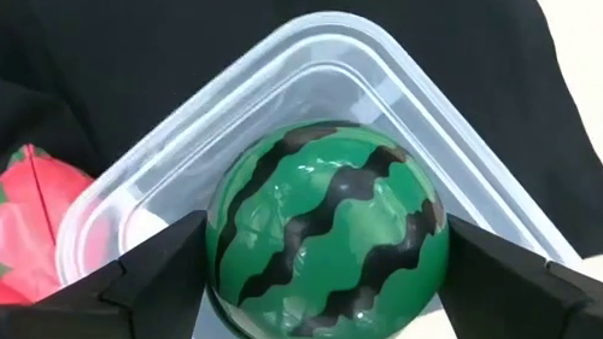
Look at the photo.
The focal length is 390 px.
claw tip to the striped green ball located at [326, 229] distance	0.031 meters.
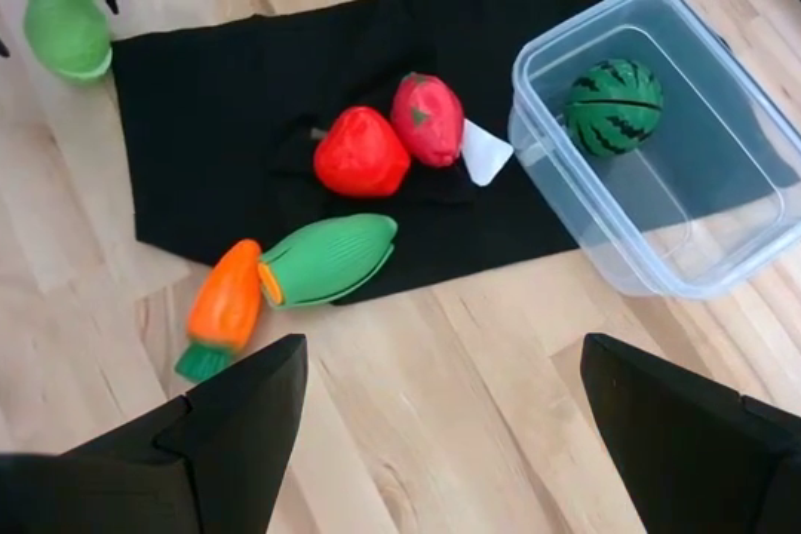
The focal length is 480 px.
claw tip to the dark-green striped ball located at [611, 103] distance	0.251 meters.
